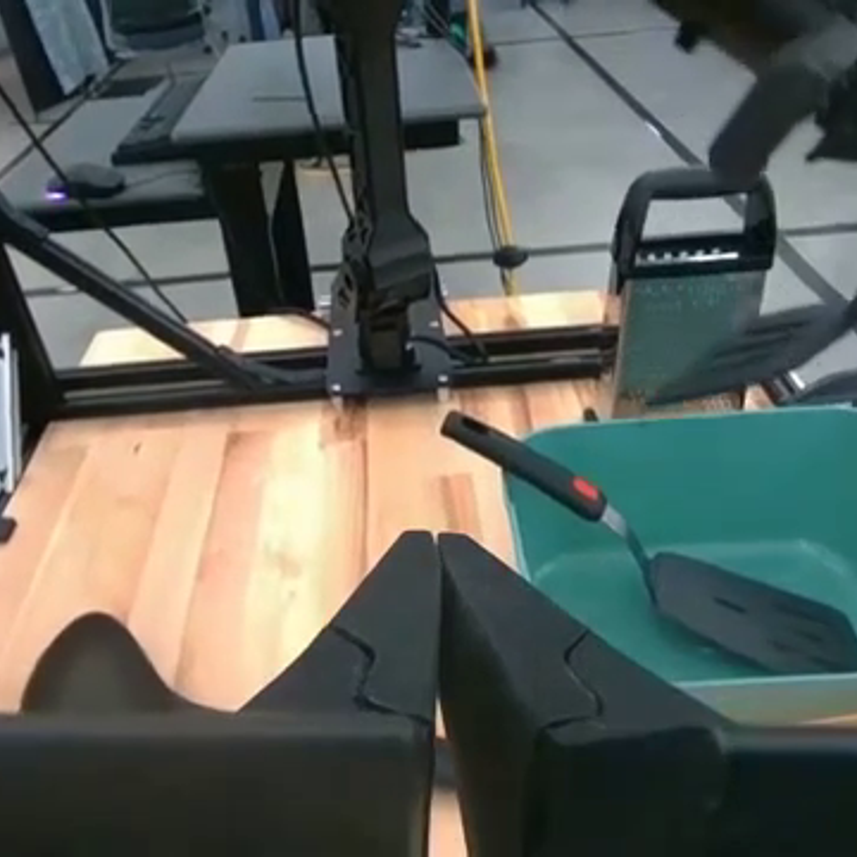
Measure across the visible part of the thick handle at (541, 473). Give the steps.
Physical span ≈ 11.8 cm
Opposite edges: (446, 417), (604, 510)
Span in pixels = √((604 − 446)² + (510 − 417)²) = 183 px
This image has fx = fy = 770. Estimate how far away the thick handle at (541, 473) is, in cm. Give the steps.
Depth = focal length × physical span ÷ span in pixels = 770 × 11.8 ÷ 183 = 49.7 cm
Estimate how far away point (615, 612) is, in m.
0.547
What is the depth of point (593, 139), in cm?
400.0
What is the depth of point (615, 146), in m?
3.906
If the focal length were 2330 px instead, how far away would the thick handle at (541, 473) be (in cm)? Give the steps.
Depth = focal length × physical span ÷ span in pixels = 2330 × 11.8 ÷ 183 = 150.2 cm
